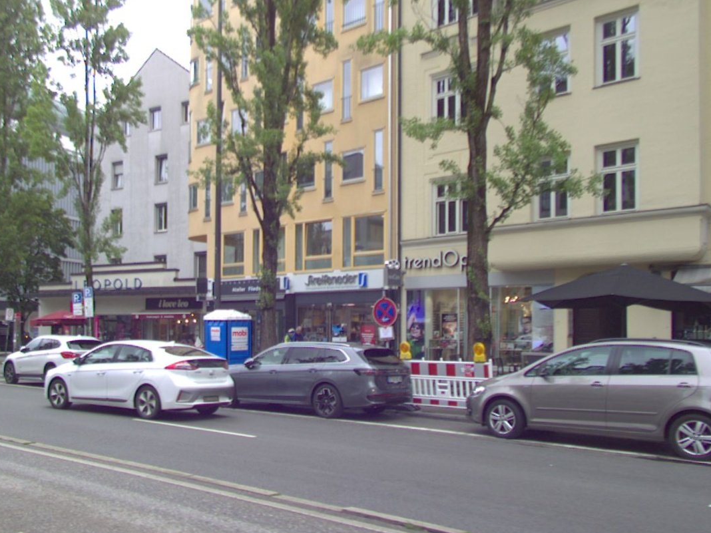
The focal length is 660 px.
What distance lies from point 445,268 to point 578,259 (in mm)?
4854

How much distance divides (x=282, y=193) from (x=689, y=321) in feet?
39.6

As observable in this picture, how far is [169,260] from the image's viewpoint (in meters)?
42.2

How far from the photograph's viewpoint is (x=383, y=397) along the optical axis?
12.4 metres

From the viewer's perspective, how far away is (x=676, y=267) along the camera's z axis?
2034 cm

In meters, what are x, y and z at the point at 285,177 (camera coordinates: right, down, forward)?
(-2.28, -2.76, 21.38)

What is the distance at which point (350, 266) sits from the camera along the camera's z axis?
2675cm

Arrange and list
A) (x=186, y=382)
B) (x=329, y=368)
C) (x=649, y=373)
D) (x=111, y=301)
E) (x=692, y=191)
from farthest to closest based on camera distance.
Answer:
1. (x=111, y=301)
2. (x=692, y=191)
3. (x=329, y=368)
4. (x=186, y=382)
5. (x=649, y=373)

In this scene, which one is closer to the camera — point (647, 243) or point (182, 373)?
point (182, 373)

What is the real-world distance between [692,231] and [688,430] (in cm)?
1136

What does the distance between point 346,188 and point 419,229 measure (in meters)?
3.80

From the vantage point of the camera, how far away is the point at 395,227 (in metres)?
25.8

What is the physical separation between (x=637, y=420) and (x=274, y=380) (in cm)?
677

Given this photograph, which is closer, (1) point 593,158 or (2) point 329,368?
(2) point 329,368

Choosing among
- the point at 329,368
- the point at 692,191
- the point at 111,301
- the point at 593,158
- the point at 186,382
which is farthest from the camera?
the point at 111,301

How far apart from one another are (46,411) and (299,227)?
17296 mm

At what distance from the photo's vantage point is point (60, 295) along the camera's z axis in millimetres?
41332

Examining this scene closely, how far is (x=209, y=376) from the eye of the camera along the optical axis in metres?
11.3

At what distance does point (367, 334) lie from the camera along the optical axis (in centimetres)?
2689

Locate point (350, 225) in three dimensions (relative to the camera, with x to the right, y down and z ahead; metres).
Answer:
(-0.26, -1.60, 27.45)

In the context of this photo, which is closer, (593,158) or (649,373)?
(649,373)

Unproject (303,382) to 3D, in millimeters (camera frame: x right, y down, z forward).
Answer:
(-1046, 2248, 13154)

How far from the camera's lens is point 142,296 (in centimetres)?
3763
